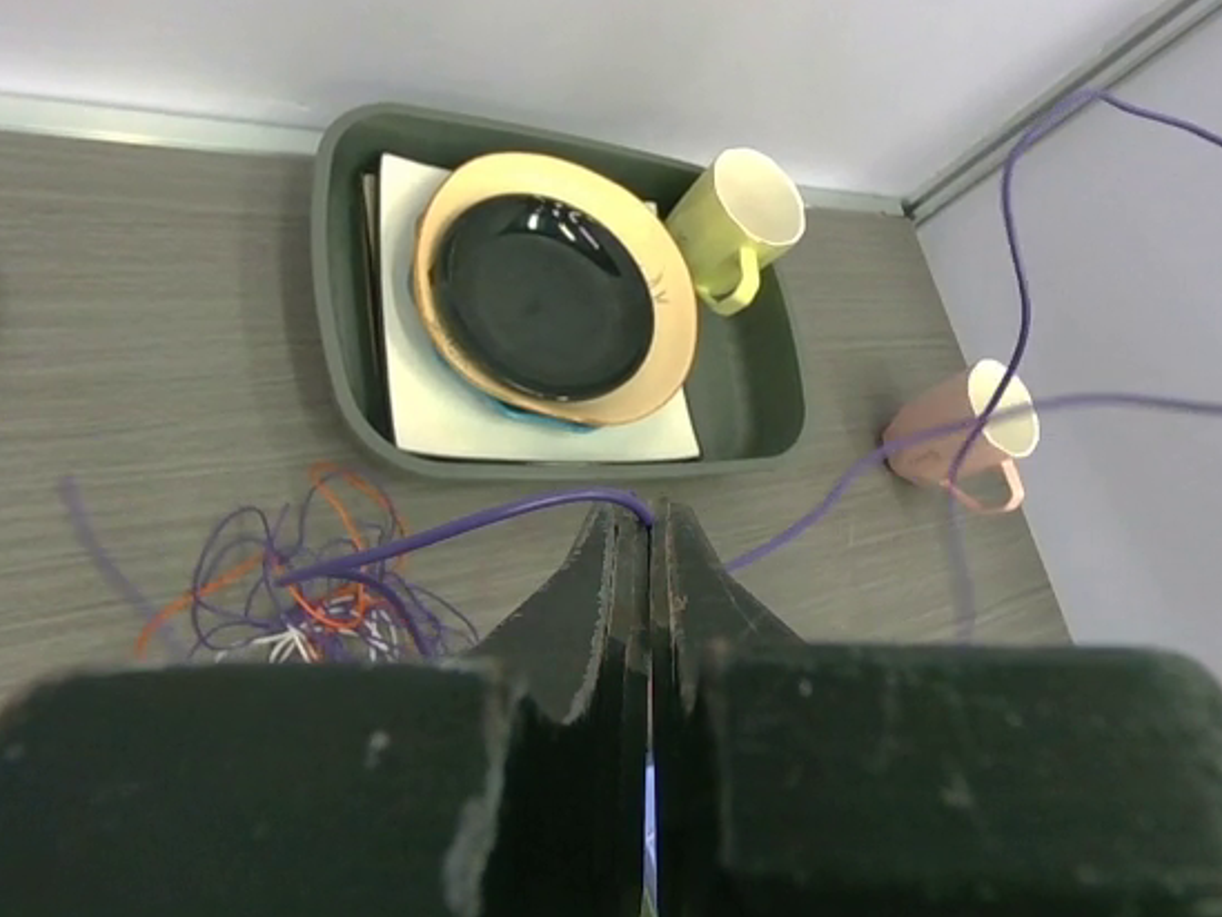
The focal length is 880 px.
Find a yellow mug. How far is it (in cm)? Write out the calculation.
Position in the image: (740, 217)
Opposite edges: (695, 278), (779, 167)
Size in pixels = √((779 − 695)² + (278 − 167)²) = 139 px
Actual size ≈ 10.6 cm
Distance from the camera = focal length × actual size ÷ size in pixels = 880 × 10.6 ÷ 139 = 67.1 cm
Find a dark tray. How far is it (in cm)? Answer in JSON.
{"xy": [744, 383], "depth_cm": 69.8}
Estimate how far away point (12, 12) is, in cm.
45.9
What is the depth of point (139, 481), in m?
0.46
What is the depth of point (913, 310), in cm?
88.1
